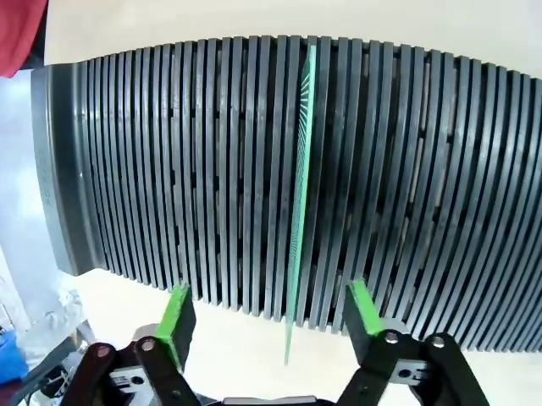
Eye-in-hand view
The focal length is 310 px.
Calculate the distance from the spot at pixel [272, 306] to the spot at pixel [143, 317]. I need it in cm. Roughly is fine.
about 15 cm

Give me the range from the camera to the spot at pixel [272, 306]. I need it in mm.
about 205 mm

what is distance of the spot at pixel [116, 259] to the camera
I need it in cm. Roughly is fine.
about 23 cm

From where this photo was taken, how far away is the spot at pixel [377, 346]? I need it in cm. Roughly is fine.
about 10 cm

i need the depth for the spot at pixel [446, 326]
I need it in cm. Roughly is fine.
about 17 cm

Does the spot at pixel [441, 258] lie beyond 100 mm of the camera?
yes

